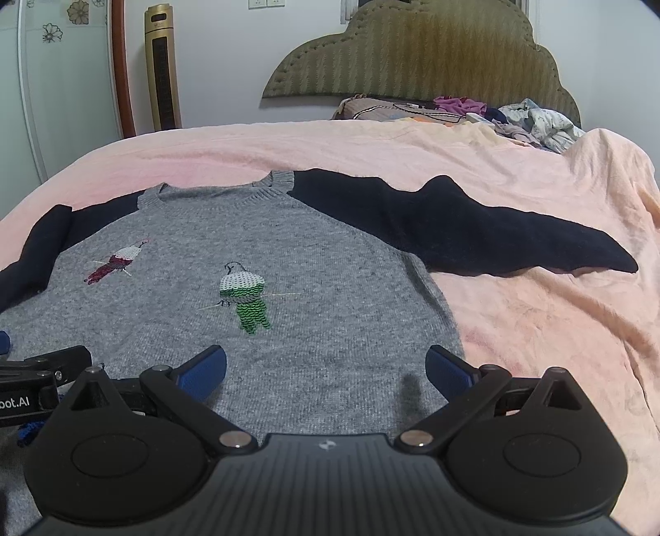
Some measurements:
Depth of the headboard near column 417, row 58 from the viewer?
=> 1202 mm
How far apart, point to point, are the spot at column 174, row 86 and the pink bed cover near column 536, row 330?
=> 1461 mm
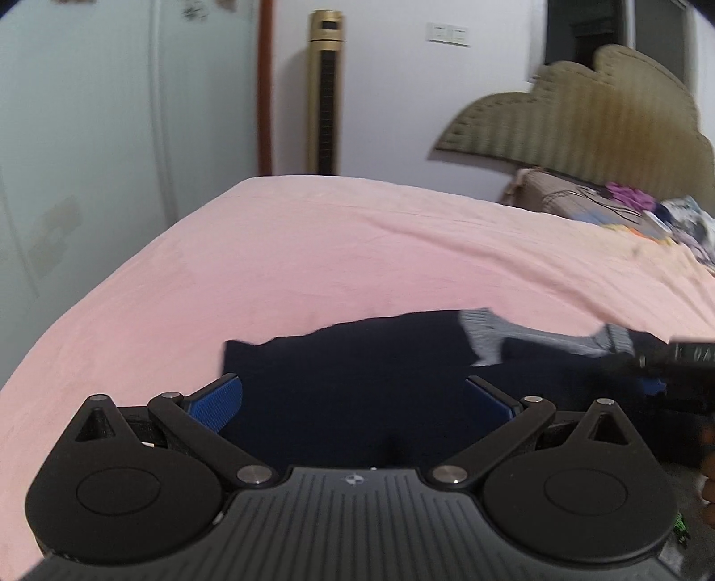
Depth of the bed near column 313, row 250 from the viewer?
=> 381 mm
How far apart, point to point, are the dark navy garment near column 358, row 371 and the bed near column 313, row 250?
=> 189 mm
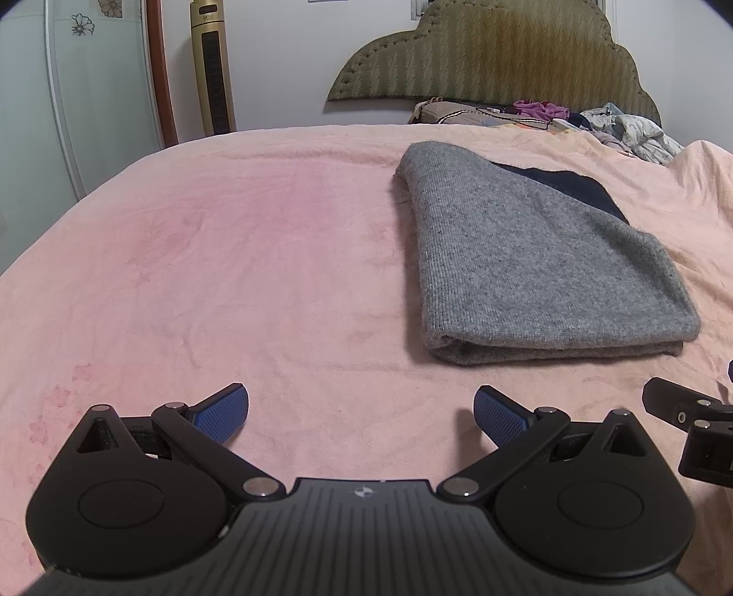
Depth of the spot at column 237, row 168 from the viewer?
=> 441 mm
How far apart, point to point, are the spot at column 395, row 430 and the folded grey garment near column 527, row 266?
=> 137 mm
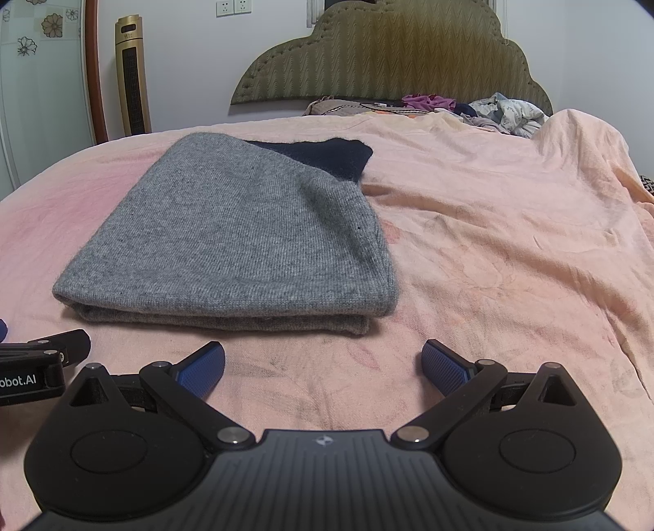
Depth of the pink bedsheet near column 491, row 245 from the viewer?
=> 209 mm
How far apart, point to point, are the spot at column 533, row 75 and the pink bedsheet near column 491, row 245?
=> 2148 mm
